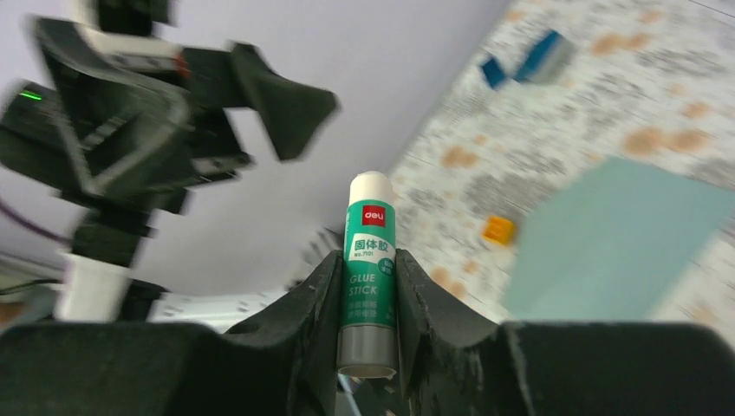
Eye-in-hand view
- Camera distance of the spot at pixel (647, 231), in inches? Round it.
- ~15 inches.
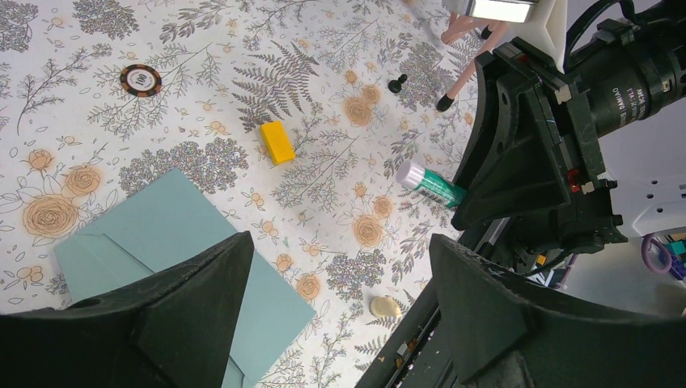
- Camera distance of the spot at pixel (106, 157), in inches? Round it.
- ~14 inches.
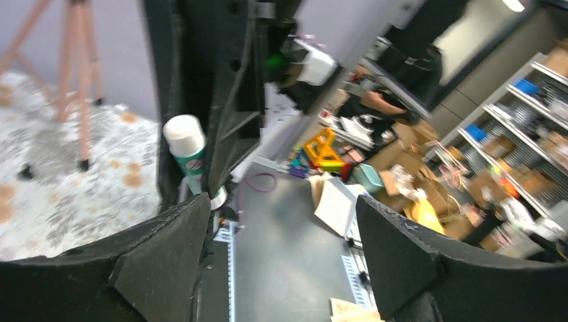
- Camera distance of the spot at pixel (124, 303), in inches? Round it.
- ~3 inches.
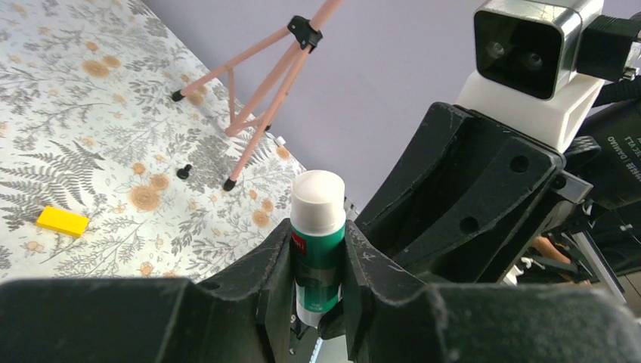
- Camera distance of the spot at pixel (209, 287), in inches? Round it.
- ~3 inches.
